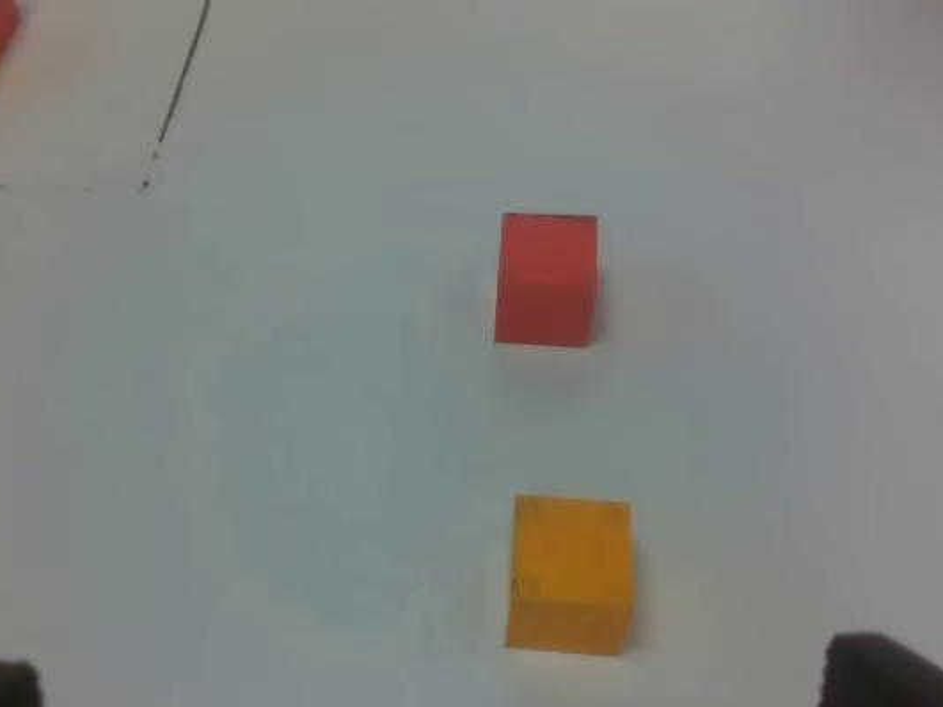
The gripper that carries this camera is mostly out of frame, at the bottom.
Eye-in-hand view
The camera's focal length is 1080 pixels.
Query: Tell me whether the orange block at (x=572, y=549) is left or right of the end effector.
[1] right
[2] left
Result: [1]
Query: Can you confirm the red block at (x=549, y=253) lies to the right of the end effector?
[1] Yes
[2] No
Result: [1]
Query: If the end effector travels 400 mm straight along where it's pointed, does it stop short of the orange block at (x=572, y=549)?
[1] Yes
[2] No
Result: [2]
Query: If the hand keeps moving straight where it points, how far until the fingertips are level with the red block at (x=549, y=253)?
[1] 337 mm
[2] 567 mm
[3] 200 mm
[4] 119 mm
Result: [1]
